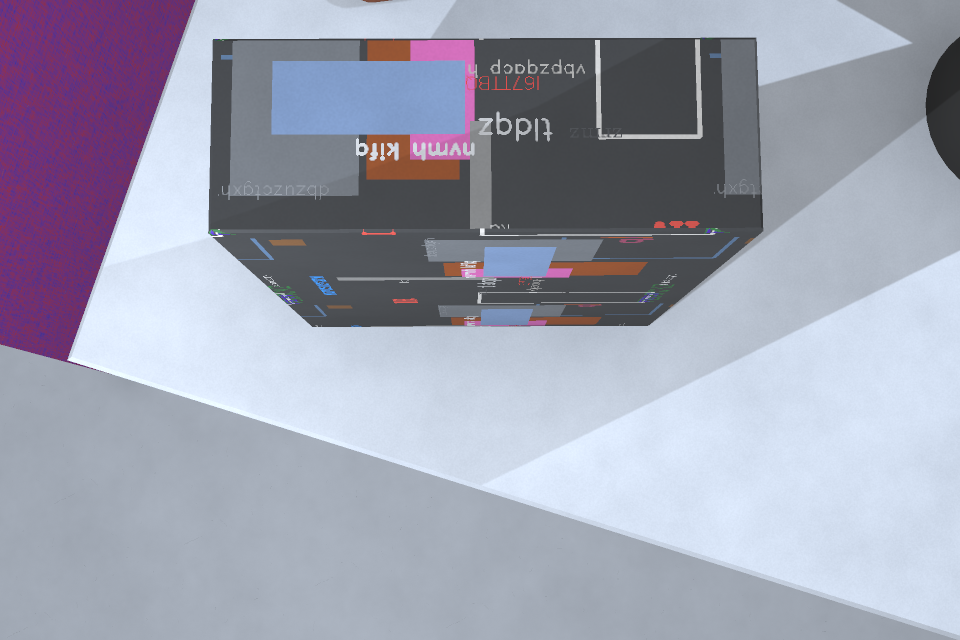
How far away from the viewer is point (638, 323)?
523 mm

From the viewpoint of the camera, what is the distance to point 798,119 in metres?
0.545

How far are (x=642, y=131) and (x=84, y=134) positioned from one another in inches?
31.85

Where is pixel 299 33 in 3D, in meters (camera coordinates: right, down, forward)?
(-0.082, -0.131, 0.548)

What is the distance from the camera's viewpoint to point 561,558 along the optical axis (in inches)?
53.92

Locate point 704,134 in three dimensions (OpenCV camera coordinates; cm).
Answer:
(6.1, -5.0, 32.4)

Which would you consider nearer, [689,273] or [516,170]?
[516,170]

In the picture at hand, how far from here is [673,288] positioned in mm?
423

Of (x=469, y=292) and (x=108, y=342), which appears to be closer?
(x=469, y=292)

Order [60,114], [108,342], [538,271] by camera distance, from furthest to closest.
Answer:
1. [60,114]
2. [108,342]
3. [538,271]

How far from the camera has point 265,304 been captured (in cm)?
53.3

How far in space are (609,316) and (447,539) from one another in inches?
35.93

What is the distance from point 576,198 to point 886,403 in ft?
0.874

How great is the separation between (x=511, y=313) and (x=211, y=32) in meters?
0.196

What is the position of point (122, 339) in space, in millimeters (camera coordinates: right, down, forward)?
(-158, 9, 530)

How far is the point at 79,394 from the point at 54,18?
1.943 ft

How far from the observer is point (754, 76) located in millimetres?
326

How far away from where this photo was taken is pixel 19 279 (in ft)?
3.243

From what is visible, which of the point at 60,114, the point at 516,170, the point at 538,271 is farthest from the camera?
the point at 60,114

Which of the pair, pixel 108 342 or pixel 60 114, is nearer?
pixel 108 342

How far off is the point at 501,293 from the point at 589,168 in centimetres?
11.6

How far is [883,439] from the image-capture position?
0.527m

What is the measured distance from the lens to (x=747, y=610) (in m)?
1.364
